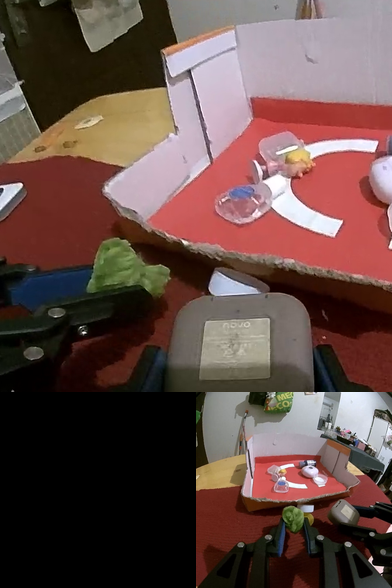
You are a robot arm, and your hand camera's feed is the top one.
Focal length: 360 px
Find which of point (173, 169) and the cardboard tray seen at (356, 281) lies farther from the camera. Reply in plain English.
Point (173, 169) is the farther one.
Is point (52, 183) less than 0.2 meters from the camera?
nope
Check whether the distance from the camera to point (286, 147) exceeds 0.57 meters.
nope
